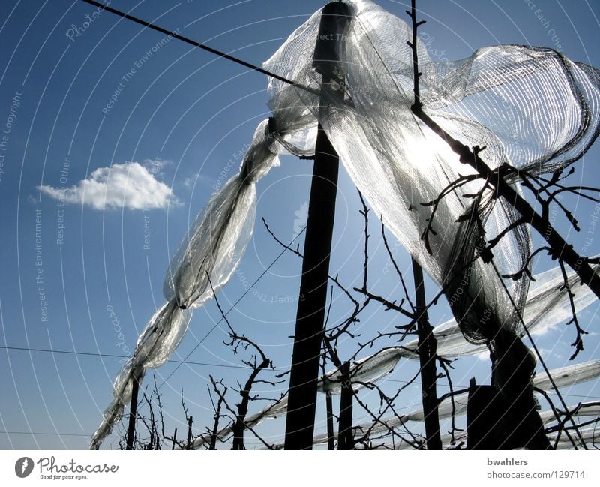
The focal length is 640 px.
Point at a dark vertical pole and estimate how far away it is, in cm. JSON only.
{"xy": [426, 361], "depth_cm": 441.1}
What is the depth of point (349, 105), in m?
4.459
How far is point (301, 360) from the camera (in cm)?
440.8
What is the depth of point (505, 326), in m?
4.064
